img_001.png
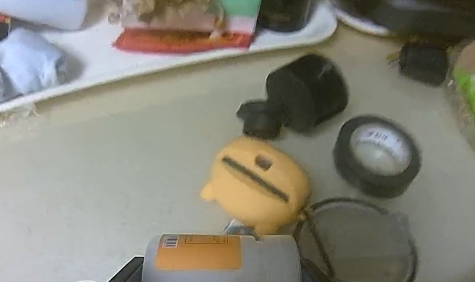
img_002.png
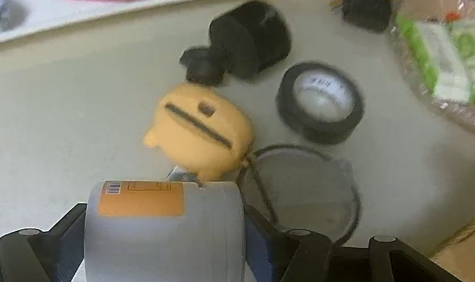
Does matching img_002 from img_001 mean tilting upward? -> no
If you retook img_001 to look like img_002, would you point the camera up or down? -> down
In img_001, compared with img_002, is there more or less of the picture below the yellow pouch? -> less
